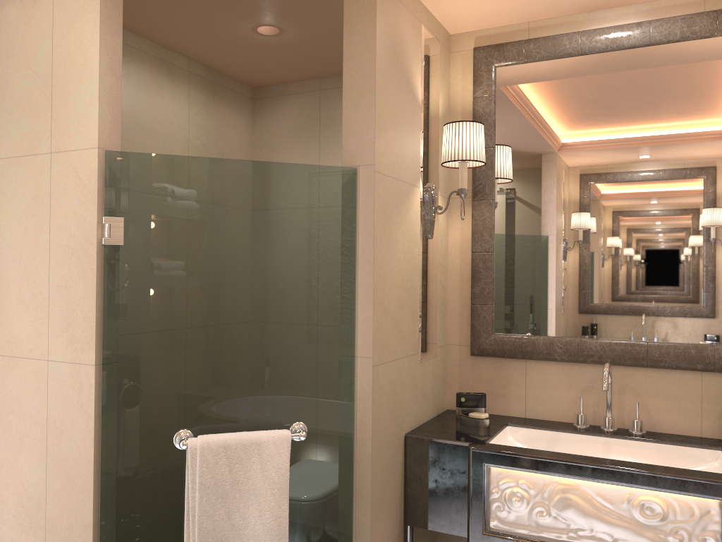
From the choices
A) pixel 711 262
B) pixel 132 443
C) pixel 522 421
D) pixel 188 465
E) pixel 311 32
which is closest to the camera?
pixel 188 465

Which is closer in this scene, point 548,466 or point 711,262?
point 548,466

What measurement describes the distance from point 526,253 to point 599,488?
968 mm

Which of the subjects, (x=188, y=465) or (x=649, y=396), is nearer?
(x=188, y=465)

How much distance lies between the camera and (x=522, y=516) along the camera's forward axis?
208cm

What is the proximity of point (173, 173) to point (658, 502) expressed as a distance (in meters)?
4.44

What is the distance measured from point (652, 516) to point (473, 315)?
3.34 feet

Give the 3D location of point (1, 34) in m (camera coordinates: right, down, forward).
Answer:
(-1.16, -0.76, 2.02)

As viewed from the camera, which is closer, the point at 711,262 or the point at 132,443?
the point at 711,262

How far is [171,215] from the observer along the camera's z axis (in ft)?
17.0

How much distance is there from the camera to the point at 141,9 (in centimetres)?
252

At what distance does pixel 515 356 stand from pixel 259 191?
3.36 m

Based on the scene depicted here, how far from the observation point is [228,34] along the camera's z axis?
278 centimetres

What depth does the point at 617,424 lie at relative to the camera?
2.43m

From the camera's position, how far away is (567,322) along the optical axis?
250cm

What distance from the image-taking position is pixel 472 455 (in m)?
2.13

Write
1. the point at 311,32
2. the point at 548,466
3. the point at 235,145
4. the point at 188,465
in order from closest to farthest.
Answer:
the point at 188,465
the point at 548,466
the point at 311,32
the point at 235,145

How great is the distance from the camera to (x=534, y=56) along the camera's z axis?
8.37 feet

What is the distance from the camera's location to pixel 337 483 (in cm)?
439

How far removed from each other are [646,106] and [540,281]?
776 mm

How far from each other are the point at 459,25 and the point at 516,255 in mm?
1001

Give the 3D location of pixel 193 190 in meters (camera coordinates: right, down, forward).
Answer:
(-1.41, -0.68, 5.28)

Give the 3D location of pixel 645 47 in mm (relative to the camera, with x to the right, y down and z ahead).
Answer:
(1085, -851, 2384)
